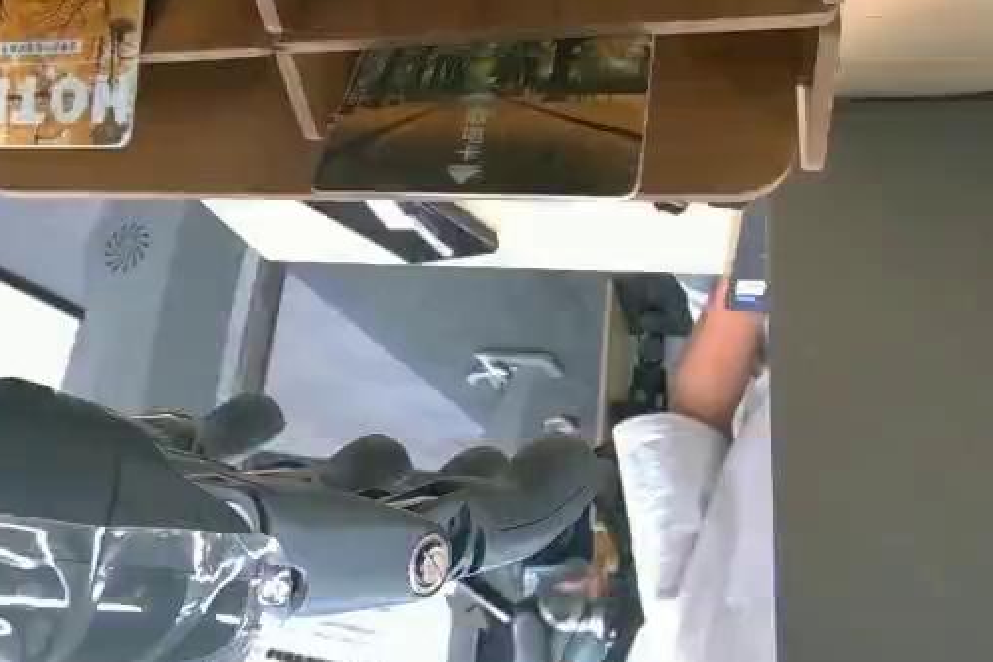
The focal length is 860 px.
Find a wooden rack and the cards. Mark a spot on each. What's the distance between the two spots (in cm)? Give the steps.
Wooden rack: pixel (738, 8), depth ≈ 13.9 cm
Cards: pixel (482, 113), depth ≈ 14.2 cm
Gap in the image plane ≈ 4.5 cm
Depth gap = 14.2 - 13.9 = 0.3 cm
Distance = sqrt(gap in the image plane^2 + depth gap^2) = sqrt(4.5^2 + 0.3^2) = 4.5 cm
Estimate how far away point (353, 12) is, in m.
0.162
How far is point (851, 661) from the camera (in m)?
0.220
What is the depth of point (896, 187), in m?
0.317
